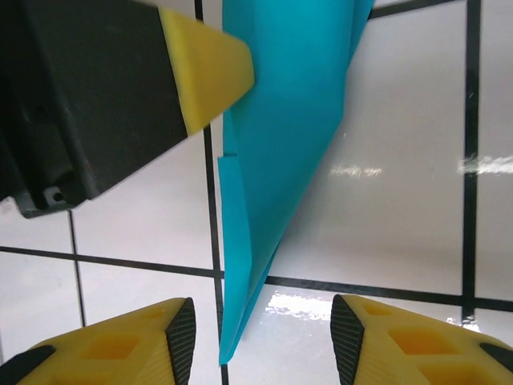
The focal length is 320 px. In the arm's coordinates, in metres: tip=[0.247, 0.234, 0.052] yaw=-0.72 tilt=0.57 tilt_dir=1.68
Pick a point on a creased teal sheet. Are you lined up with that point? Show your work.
Creased teal sheet: pixel (280, 128)
Where the gripper would land: (305, 270)
Error right in the picture ≈ -0.006 m
Error up in the picture ≈ 0.056 m
Picture right, in the arm's axes = (cos(yaw), sin(yaw)) = (cos(-0.72), sin(-0.72)) = (0.752, -0.659)
Picture up, in the arm's axes = (-sin(yaw), cos(yaw)) = (0.659, 0.752)
Move = error right × picture right + error up × picture up = -0.006 × (0.752, -0.659) + 0.056 × (0.659, 0.752) = (0.032, 0.046) m
Goal = tip + move = (0.247, 0.234) + (0.032, 0.046) = (0.279, 0.280) m
Distance to move = √(0.032² + 0.046²) = 0.056 m
Lined up (within 0.02 m)? 0.056 ≥ 0.02, so no
